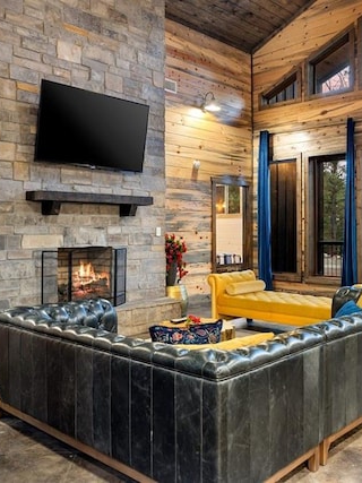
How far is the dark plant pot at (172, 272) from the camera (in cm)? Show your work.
Endpoints: (173, 261), (171, 286)
Physical size ≈ 37.4 cm
Size in the image = √((173 − 171)² + (286 − 261)²) = 25 px
Focal length ≈ 490 px
Distance = focal length × physical size ÷ size in the image = 490 × 37.4 ÷ 25 = 733.0 cm
